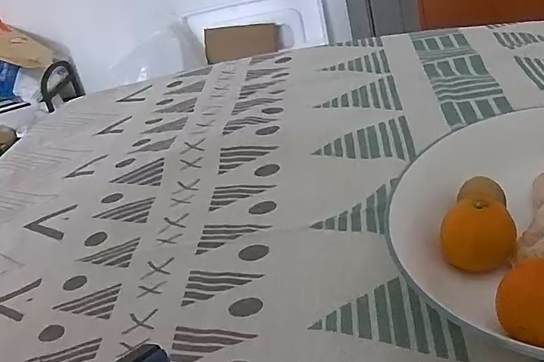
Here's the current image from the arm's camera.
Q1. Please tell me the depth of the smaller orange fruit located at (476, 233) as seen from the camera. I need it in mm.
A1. Roughly 277 mm

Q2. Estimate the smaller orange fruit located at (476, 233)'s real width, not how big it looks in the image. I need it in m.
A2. Roughly 0.038 m

